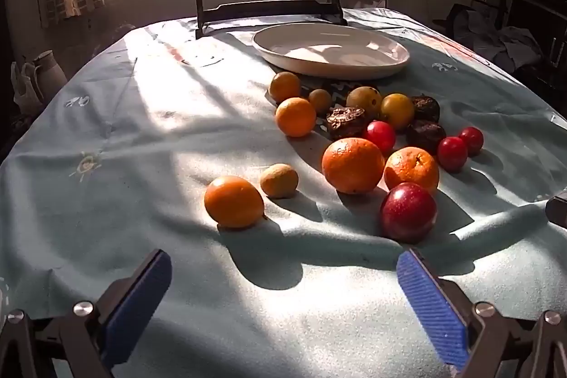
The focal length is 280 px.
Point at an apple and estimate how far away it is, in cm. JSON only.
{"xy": [408, 211], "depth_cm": 16.1}
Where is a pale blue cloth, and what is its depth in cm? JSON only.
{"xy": [284, 349], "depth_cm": 11.4}
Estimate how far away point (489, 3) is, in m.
1.091
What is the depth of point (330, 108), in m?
0.309
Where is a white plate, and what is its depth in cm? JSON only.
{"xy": [319, 49], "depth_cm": 45.6}
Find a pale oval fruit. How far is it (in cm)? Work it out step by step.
Location: (279, 180)
Edge pixels: (259, 180), (298, 180)
Size in the image = 298 - 259 = 39 px
Real size: about 2.8 cm
Depth = focal length * real size / size in the image = 280 * 2.8 / 39 = 20.1 cm
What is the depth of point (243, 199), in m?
0.176
